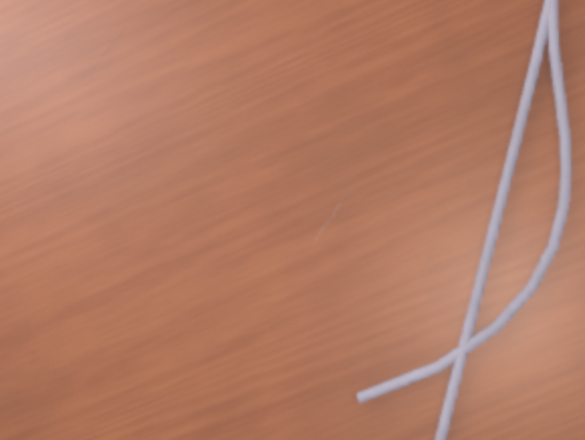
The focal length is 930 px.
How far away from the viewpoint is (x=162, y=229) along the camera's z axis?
432mm

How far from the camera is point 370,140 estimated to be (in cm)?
41.1

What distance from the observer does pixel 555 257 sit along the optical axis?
0.386 m

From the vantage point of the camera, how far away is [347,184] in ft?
1.350

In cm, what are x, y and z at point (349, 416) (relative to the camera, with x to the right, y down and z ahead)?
(2.5, 8.5, 40.4)

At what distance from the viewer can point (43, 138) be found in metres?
0.451

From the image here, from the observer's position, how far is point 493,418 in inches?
15.27

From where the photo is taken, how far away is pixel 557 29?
39.0 cm

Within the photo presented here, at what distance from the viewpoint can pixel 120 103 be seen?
44.3 cm

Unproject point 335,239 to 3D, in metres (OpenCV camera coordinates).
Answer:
(0.019, 0.008, 0.411)

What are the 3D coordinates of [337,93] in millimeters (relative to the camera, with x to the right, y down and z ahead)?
(21, -57, 416)

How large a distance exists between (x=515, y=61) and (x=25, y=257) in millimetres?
244

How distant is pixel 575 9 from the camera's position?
1.284ft
